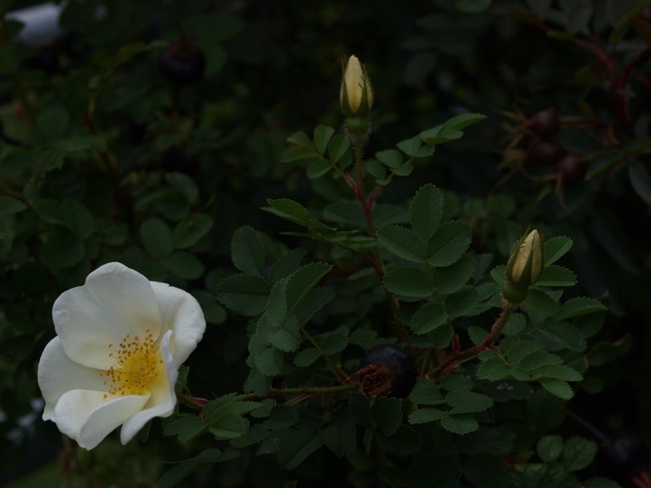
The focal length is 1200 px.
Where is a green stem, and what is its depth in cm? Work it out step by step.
Position in the image: (276, 393)
Opposite edges: (181, 401), (356, 386)
Size in pixels = sqrt((356 - 181)^2 + (401 - 386)^2) = 176 px
Actual size ≈ 4.2 cm
Depth = focal length * actual size / size in pixels = 1200 * 4.2 / 176 = 28.6 cm
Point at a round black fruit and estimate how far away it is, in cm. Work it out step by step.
Position in the image: (387, 372)
Opposite edges: (358, 370), (417, 373)
Size in pixels = sqrt((417 - 358)^2 + (373 - 370)^2) = 59 px
Actual size ≈ 1.4 cm
Depth = focal length * actual size / size in pixels = 1200 * 1.4 / 59 = 28.5 cm
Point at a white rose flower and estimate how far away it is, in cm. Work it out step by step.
Position in the image: (116, 354)
Opposite edges: (67, 435), (159, 284)
Size in pixels = sqrt((159 - 67)^2 + (435 - 284)^2) = 177 px
Actual size ≈ 4.3 cm
Depth = focal length * actual size / size in pixels = 1200 * 4.3 / 177 = 29.2 cm
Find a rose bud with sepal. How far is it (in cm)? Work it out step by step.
Position in the image: (523, 267)
Opposite edges: (511, 302), (536, 230)
Size in pixels = sqrt((536 - 511)^2 + (302 - 230)^2) = 76 px
Actual size ≈ 1.7 cm
Depth = focal length * actual size / size in pixels = 1200 * 1.7 / 76 = 26.8 cm
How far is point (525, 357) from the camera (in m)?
0.276
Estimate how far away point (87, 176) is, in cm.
41.0
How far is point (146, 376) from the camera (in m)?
0.302
